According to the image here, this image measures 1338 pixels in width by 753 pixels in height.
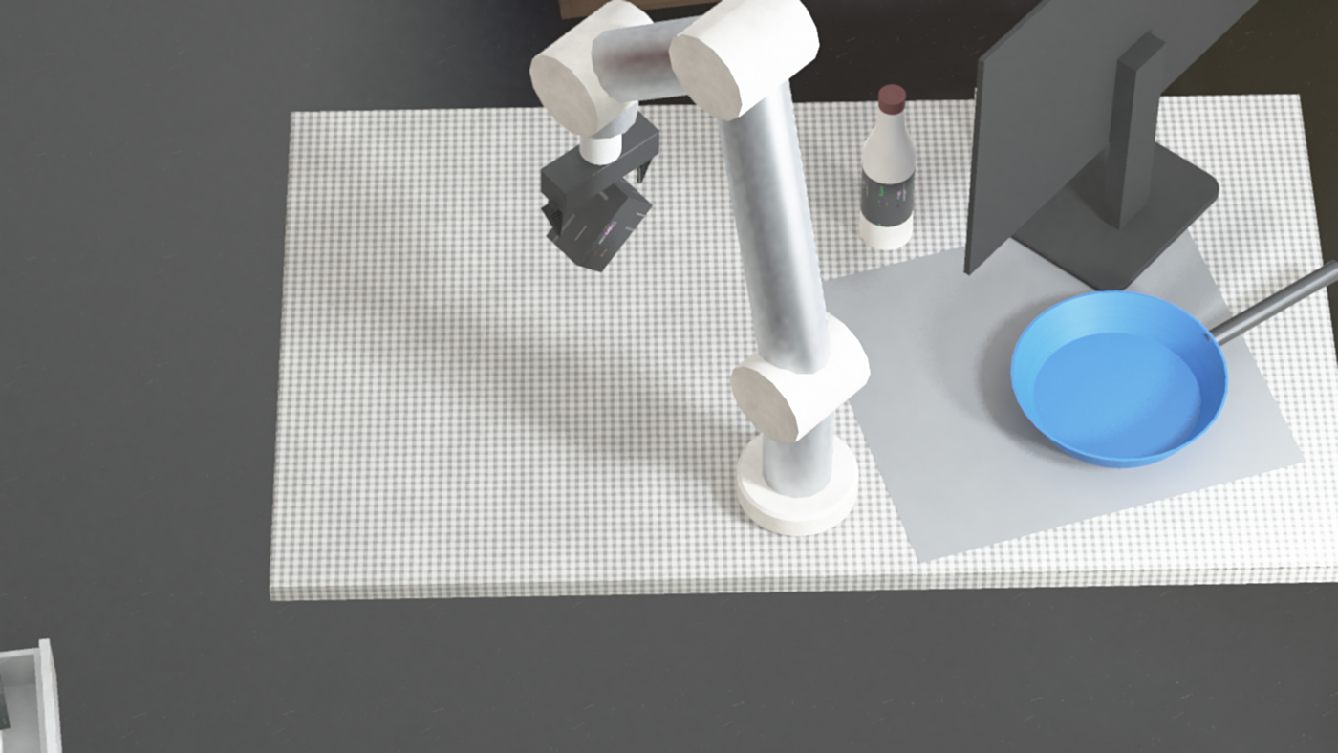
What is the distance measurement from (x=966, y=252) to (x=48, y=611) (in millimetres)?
1506

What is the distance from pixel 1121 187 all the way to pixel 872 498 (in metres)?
0.481

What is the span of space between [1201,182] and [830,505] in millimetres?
651

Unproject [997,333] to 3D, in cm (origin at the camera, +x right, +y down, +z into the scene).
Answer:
(36.9, -4.9, 508.0)

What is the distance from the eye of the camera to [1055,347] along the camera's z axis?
199.08 inches

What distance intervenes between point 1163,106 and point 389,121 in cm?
90.6

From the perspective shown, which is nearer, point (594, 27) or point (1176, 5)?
point (594, 27)

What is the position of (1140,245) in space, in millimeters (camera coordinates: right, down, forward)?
(537, -150, 5145)

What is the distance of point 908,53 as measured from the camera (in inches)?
252.71

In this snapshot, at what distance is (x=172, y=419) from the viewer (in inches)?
236.90

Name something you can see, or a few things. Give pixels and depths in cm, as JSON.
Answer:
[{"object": "box", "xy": [601, 225], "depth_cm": 487.8}, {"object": "pan", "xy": [1132, 372], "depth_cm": 503.8}]

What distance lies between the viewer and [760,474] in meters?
4.915

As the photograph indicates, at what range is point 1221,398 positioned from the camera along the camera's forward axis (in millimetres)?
4965

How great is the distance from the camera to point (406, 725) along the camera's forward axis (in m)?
5.710

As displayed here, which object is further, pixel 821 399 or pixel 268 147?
pixel 268 147

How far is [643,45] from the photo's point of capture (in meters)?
4.563

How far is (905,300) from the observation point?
511.0 centimetres

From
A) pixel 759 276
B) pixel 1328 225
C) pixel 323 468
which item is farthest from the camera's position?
pixel 1328 225
